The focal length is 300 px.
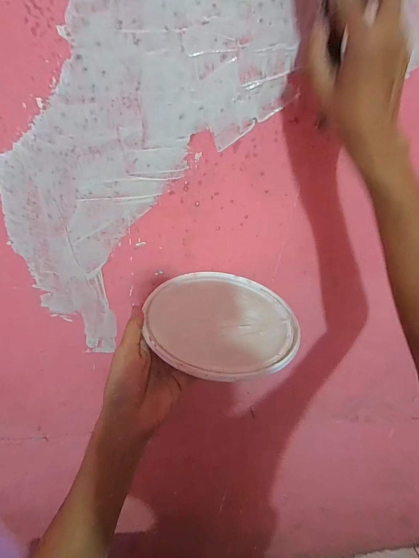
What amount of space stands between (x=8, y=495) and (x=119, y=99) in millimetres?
948

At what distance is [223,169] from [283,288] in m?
0.212

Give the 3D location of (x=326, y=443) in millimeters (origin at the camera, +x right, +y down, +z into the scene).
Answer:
(253, 358, 658)

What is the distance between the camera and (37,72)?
0.302m

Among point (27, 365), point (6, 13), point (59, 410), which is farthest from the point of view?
point (59, 410)

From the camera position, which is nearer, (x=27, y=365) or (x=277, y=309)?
(x=277, y=309)

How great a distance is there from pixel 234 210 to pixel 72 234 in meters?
0.216

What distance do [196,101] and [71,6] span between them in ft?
0.452

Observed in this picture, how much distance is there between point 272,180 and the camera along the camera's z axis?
15.45 inches

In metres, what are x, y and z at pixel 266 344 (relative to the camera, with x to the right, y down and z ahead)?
(0.061, 0.071, 0.328)

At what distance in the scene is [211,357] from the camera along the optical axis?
30.1cm

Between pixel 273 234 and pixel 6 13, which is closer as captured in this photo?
pixel 6 13

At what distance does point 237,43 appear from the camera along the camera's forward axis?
1.033 feet

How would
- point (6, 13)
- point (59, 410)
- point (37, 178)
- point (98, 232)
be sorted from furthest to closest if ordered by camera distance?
point (59, 410) > point (98, 232) > point (37, 178) > point (6, 13)

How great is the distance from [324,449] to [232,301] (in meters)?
0.491

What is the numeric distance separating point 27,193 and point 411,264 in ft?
1.412

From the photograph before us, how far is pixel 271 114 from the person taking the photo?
352 millimetres

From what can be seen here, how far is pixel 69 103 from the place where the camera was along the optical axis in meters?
0.321

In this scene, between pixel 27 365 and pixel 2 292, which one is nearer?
pixel 2 292

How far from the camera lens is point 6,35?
0.287 m

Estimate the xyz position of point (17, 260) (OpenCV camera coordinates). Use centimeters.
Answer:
(-25.7, -2.5, 40.5)

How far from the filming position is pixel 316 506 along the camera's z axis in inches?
25.10

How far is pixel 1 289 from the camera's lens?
42.8 cm
